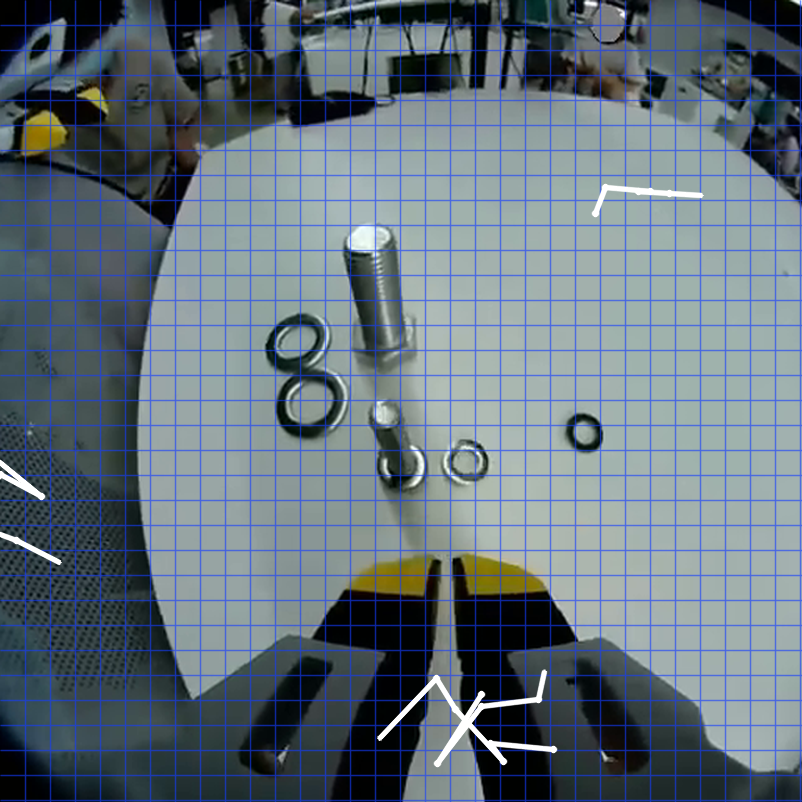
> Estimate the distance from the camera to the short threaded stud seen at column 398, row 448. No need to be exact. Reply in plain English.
Looks like 4 inches.
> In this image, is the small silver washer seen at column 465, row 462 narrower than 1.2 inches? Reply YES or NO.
YES
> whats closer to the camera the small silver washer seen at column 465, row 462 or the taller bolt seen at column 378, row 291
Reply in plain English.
The taller bolt is closer.
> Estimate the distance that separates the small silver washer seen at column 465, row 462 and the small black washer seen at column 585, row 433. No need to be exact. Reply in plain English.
Roughly 2 inches.
